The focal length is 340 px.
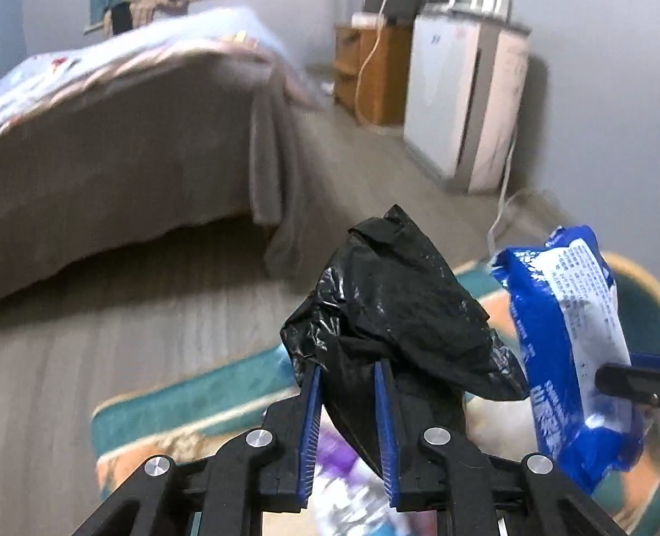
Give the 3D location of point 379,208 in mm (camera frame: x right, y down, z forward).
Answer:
(145, -178, 981)

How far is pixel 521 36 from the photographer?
71.0 cm

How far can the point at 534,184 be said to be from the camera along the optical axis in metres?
0.968

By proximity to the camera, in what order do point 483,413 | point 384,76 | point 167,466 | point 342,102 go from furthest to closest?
point 342,102, point 384,76, point 483,413, point 167,466

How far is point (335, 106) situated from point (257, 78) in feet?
4.615

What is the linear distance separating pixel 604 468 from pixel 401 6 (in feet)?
5.137

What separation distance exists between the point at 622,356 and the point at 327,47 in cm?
324.8

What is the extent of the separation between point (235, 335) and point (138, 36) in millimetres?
724

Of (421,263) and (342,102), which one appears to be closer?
(421,263)

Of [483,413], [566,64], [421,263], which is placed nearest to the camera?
[421,263]

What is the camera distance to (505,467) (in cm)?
6.4

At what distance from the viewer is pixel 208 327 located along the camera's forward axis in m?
0.657

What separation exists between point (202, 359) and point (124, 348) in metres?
0.195

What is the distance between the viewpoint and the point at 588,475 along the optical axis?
109 millimetres

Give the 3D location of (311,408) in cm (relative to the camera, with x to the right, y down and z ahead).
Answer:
(-0.6, 4.1, 9.3)

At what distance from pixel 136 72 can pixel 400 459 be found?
70.9 centimetres

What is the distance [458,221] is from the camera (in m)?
0.935

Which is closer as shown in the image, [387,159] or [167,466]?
[167,466]

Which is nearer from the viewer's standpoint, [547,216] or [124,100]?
[124,100]

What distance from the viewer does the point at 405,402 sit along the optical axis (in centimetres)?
9.3

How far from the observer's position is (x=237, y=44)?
52.1 centimetres

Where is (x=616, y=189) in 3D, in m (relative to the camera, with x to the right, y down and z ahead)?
(0.750, -0.227, 0.641)

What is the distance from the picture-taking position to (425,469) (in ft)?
0.217
